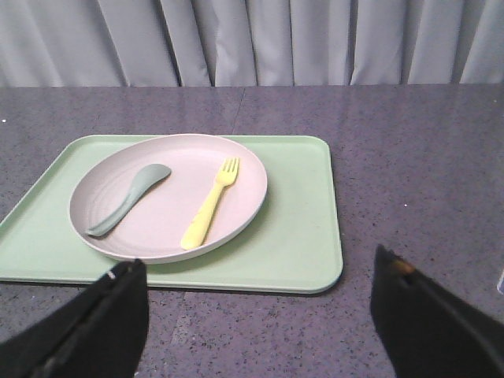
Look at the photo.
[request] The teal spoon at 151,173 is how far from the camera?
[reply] About 487 millimeters
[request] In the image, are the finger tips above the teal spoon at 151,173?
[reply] No
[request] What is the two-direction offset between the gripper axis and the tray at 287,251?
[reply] Right: 34 millimeters; down: 136 millimeters
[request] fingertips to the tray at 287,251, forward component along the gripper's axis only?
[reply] About 246 millimeters
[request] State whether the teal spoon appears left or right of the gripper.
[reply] Left
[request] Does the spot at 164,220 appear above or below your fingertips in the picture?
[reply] Above
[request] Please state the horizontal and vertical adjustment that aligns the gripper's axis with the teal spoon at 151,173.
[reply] Left: 128 millimeters; down: 92 millimeters
